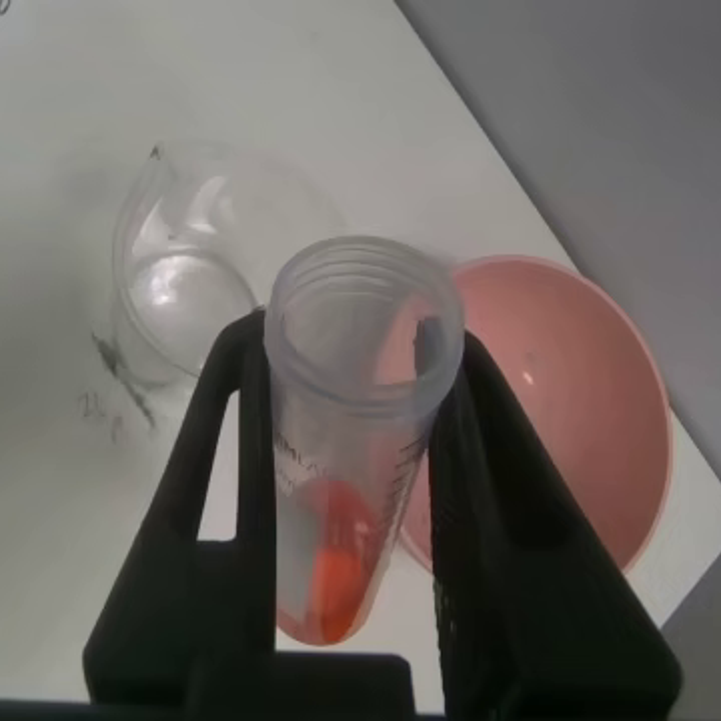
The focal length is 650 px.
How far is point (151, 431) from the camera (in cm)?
29.4
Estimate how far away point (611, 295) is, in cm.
37.6
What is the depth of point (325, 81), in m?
0.35
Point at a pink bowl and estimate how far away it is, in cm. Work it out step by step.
Position in the image: (561, 339)
Opposite edges: (506, 256), (661, 504)
Span in pixels = sqrt((661 - 506)**2 + (504 - 256)**2) = 292 px
Real span ~ 13.0 cm
Depth = focal length * real span / span in pixels = 650 * 13.0 / 292 = 28.9 cm
